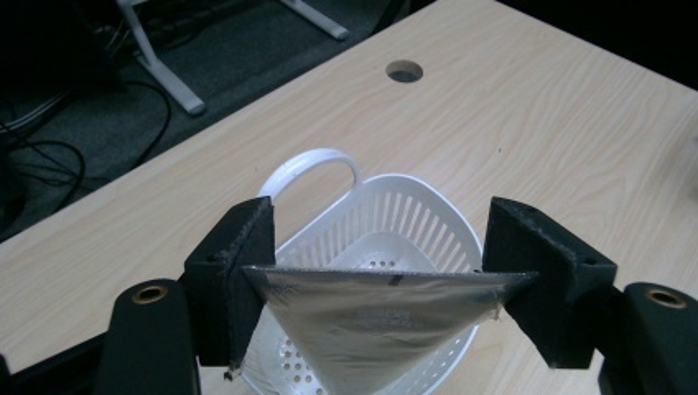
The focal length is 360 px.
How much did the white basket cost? I can't tell the basket's price from the photo.
How much more depth does point x=302, y=18 have than the basket at x=417, y=218? 1381 mm
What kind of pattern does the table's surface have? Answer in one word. Woodgrain
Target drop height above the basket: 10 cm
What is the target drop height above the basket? 10 cm
Where along the depth axis is point x=578, y=99, counting from the camera? 450 mm
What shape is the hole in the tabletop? The hole in the tabletop is round.
